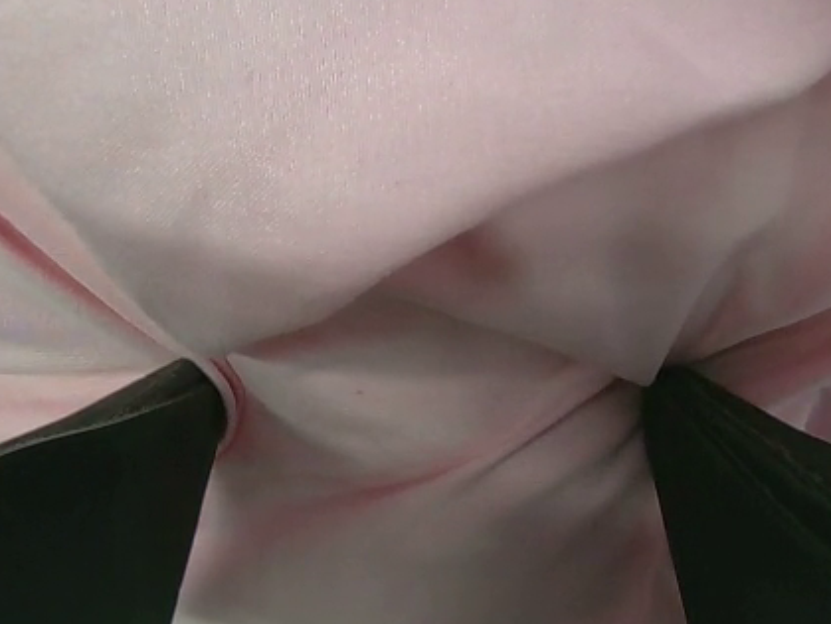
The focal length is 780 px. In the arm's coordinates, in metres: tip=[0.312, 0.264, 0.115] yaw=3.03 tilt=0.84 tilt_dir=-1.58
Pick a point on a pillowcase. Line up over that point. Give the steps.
Pillowcase: pixel (408, 78)
Going straight down, the gripper lands at: (429, 386)
Error right in the image ≈ 0.002 m
Error up in the image ≈ 0.048 m
Image right, in the arm's axes = (cos(yaw), sin(yaw)) = (cos(3.03), sin(3.03)) = (-0.994, 0.111)
Image up, in the arm's axes = (-sin(yaw), cos(yaw)) = (-0.111, -0.994)
Move = error right × image right + error up × image up = 0.002 × (-0.994, 0.111) + 0.048 × (-0.111, -0.994) = (-0.007, -0.047) m
Goal = tip + move = (0.312, 0.264) + (-0.007, -0.047) = (0.305, 0.217) m
Length of the move = √((-0.007)² + (-0.047)²) = 0.048 m
Lined up already (within 0.02 m)? 0.048 ≥ 0.02, so no
